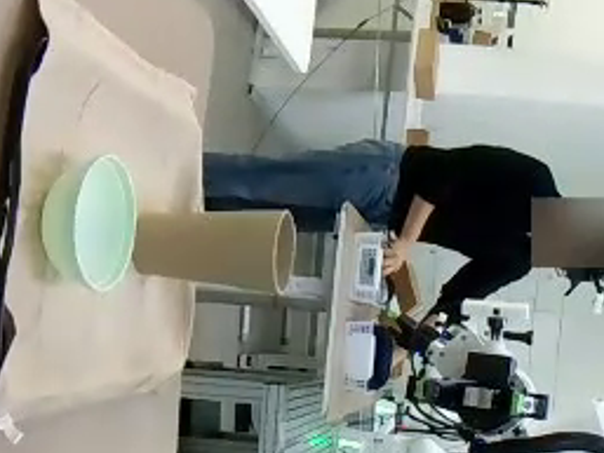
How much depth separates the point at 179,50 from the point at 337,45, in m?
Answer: 3.15 meters.
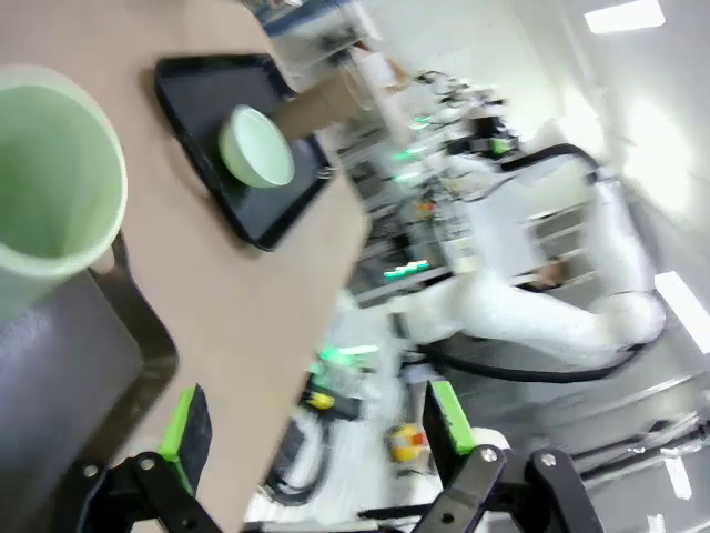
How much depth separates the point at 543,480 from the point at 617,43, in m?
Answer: 2.00 meters.
